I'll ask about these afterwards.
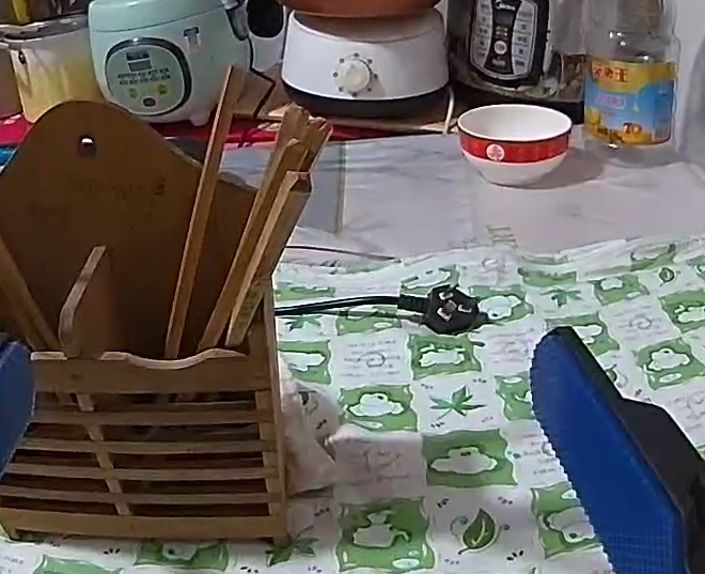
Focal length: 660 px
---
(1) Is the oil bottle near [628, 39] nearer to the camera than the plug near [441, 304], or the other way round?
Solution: Weighing the plug near [441, 304] against the oil bottle near [628, 39] for camera distance, the nearer is the plug.
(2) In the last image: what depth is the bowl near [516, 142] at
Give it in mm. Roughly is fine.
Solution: Along the camera's viewing axis, the bowl near [516, 142] is 611 mm out.
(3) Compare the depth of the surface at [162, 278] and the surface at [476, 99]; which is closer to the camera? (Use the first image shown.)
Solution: Looking at the surface at [162, 278] and the surface at [476, 99], the camera sits closer to the surface at [162, 278].
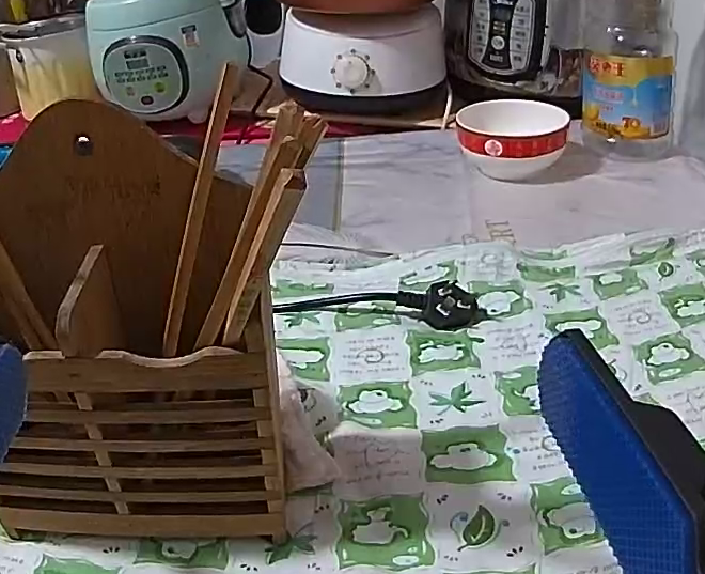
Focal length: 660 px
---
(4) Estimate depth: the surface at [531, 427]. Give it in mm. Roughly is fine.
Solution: In camera coordinates, the surface at [531, 427] has a depth of 348 mm.
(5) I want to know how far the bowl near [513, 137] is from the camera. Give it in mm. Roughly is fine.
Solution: Seen from the camera, the bowl near [513, 137] lies at a depth of 610 mm.
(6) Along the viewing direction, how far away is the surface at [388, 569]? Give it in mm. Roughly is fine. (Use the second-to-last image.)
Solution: Seen from the camera, the surface at [388, 569] lies at a depth of 278 mm.
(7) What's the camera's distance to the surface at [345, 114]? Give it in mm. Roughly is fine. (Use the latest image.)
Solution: As far as I can tell, the surface at [345, 114] is 824 mm from the camera.
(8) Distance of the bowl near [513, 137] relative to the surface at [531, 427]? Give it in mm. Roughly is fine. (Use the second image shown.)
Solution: As the crow flies, the surface at [531, 427] to the bowl near [513, 137] is 346 mm.
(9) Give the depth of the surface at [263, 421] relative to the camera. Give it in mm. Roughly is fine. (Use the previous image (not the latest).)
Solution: The z-distance from the camera to the surface at [263, 421] is 251 mm.
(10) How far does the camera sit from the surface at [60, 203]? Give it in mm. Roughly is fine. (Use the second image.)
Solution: The estimated depth of the surface at [60, 203] from the camera is 257 mm.
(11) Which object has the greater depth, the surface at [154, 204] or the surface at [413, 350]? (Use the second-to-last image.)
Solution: Comparing the surface at [413, 350] and the surface at [154, 204], the more distant object is the surface at [413, 350].
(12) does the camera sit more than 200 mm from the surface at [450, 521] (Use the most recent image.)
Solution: Yes.
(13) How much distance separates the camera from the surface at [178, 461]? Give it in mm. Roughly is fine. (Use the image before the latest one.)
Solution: The camera is separated from the surface at [178, 461] by 263 mm.
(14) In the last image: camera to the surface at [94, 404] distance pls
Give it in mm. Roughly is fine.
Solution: The distance from the camera to the surface at [94, 404] is 243 mm.
